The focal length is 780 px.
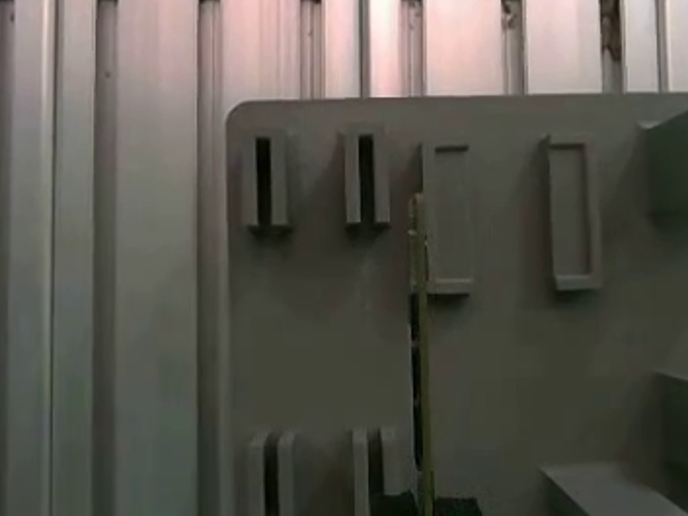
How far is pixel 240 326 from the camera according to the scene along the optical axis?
11.34 inches

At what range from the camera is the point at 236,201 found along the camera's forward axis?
11.29 inches

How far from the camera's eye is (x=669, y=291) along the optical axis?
28.7 centimetres

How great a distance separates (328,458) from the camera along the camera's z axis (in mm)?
286

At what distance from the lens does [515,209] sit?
0.287 m

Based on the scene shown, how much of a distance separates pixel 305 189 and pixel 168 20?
87 millimetres

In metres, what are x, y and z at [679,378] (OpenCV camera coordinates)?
(0.120, 0.043, 0.271)

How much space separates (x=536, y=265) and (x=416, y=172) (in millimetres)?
57

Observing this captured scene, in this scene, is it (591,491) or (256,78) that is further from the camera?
(256,78)

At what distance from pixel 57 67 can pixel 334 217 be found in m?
0.123

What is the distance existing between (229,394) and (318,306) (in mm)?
48

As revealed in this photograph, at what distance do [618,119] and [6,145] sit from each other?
0.234 m

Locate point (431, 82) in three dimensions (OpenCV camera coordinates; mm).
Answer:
(34, -68, 297)

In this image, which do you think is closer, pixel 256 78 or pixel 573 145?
pixel 573 145

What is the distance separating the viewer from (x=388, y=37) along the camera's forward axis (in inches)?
11.77

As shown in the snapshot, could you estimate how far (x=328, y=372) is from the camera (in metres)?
0.287

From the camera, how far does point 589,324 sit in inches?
11.29

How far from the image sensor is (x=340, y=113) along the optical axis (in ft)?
0.945

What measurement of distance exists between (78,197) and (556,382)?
0.193 metres

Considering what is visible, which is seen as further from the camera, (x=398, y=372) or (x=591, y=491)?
(x=398, y=372)

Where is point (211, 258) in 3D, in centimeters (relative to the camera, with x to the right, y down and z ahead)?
(-5.0, 0.0, 29.5)
